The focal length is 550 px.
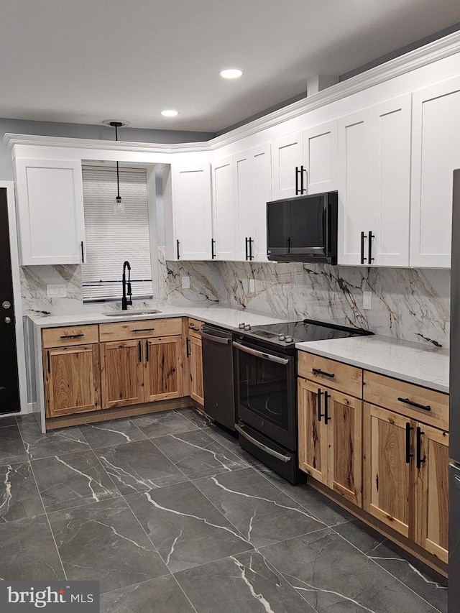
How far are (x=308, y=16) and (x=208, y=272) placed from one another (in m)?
3.12

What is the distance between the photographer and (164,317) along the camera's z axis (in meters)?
4.82

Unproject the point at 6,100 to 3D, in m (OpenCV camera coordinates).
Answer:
(-1.71, -1.58, 4.18)

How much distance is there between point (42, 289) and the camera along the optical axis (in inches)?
195

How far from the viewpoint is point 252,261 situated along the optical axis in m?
4.30

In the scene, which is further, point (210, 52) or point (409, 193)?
point (210, 52)

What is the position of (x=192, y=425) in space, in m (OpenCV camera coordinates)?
(-0.31, 0.99, 4.53)

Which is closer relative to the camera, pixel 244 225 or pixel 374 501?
pixel 374 501

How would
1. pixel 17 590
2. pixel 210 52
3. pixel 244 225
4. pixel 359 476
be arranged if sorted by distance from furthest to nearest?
pixel 244 225, pixel 210 52, pixel 359 476, pixel 17 590

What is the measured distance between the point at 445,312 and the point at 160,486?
6.49 ft

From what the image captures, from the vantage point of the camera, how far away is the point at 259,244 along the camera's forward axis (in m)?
4.23

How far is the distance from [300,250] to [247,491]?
60.3 inches

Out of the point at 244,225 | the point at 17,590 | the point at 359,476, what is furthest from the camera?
the point at 244,225

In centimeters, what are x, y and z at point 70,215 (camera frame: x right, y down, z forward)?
(-139, -79, 473)

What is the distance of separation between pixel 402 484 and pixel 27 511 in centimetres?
205

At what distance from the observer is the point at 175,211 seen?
508 centimetres

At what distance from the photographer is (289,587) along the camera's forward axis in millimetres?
2342

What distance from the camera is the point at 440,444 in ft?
7.38

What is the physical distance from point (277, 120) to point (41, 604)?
10.5 feet

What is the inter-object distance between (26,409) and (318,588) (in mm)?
3482

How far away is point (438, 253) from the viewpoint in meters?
2.61

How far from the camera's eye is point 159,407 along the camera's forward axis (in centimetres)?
495

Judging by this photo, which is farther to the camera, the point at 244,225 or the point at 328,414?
the point at 244,225
